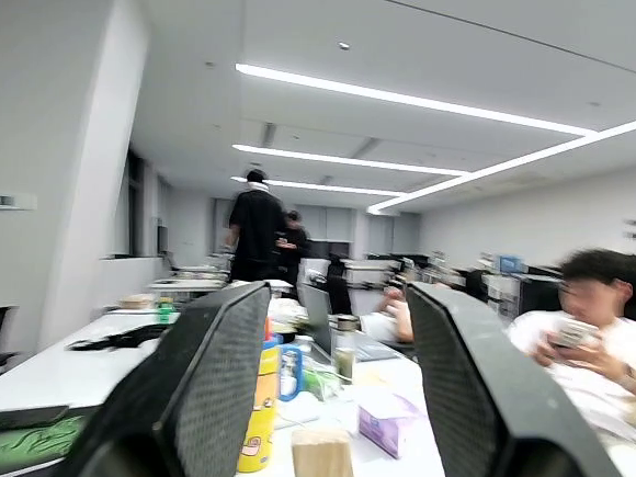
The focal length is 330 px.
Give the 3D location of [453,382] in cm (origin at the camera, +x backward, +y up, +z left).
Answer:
(-6.3, -2.9, -2.7)

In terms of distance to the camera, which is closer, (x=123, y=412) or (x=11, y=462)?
(x=123, y=412)

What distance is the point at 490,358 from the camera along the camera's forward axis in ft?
0.189

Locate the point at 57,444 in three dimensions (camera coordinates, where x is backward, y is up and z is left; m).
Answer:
(-0.579, -0.368, 0.465)

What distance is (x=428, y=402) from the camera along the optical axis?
7.8cm

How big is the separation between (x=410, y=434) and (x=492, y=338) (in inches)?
23.22

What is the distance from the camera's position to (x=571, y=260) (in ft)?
3.373

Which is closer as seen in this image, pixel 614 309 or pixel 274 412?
pixel 274 412

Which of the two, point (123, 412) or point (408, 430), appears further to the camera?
point (408, 430)

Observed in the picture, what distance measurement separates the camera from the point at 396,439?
52.8cm

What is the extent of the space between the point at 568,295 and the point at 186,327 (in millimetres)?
1265

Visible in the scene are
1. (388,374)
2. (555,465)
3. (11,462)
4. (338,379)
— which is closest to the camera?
(555,465)

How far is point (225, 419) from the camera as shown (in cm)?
6.8

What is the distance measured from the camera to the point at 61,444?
57.9 centimetres

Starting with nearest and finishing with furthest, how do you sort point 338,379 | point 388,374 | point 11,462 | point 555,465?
point 555,465, point 11,462, point 338,379, point 388,374

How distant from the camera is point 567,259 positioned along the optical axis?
1.041m

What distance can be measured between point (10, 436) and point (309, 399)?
0.558 meters

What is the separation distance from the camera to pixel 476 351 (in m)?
0.059

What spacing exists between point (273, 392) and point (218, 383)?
0.511m

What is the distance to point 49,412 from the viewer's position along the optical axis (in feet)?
2.228

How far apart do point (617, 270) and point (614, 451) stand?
63.3cm

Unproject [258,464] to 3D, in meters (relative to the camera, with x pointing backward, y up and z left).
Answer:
(-0.505, -0.361, 0.096)
